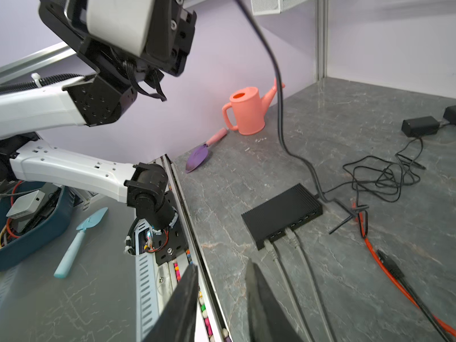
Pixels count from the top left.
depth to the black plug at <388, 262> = 271 millimetres
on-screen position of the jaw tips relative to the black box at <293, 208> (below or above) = below
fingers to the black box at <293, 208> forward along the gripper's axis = 228 millimetres
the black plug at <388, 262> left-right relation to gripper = right
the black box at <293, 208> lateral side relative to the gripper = right
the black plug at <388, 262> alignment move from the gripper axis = 238 millimetres to the right / 151 millimetres down
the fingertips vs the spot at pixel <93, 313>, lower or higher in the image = higher
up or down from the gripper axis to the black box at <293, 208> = down
